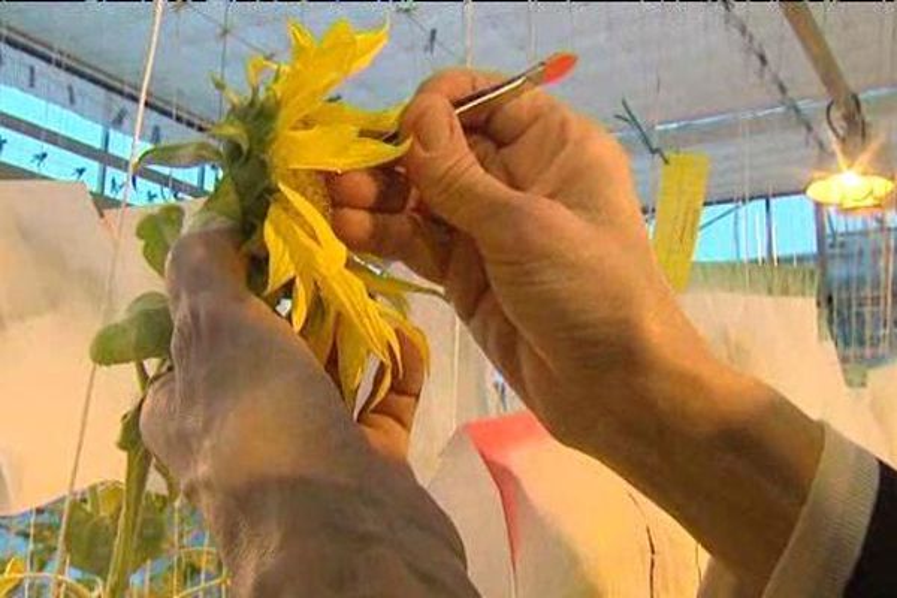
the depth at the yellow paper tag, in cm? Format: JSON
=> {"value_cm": 323}
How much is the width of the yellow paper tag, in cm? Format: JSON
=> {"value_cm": 8}
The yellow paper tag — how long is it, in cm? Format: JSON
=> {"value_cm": 23}
